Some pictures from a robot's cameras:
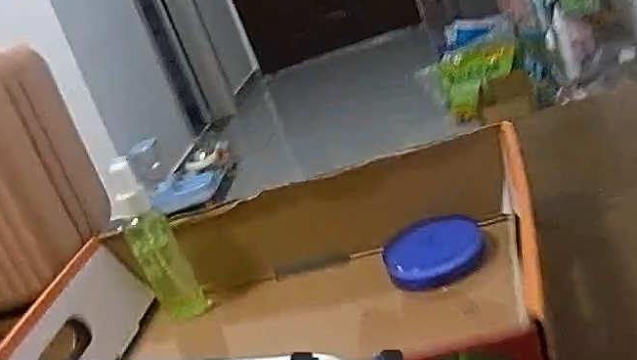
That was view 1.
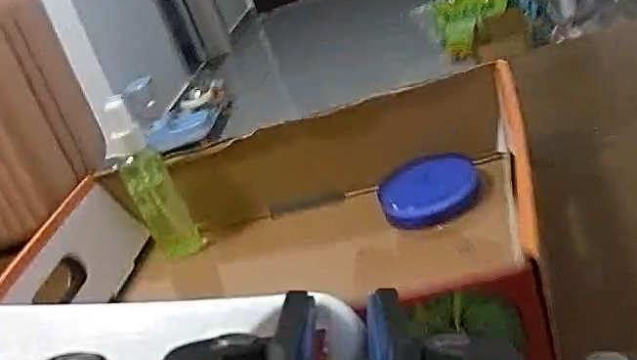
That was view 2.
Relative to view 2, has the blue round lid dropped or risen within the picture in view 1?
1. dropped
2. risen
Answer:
1. dropped
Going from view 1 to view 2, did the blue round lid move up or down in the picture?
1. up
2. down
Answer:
1. up
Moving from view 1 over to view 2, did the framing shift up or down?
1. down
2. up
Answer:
1. down
